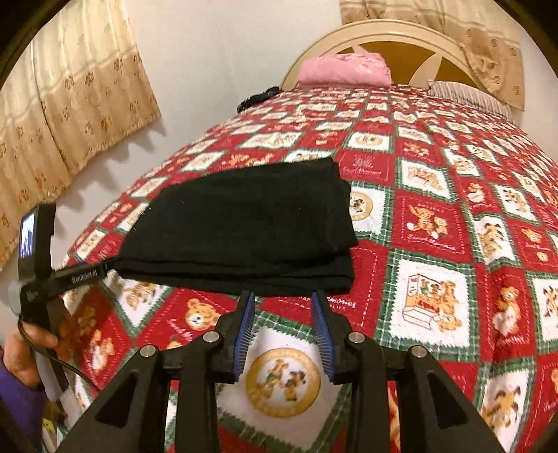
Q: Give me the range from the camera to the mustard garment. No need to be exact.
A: not in the image
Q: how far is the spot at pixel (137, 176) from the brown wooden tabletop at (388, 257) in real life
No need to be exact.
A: brown wooden tabletop not found
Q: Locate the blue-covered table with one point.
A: can't see any blue-covered table
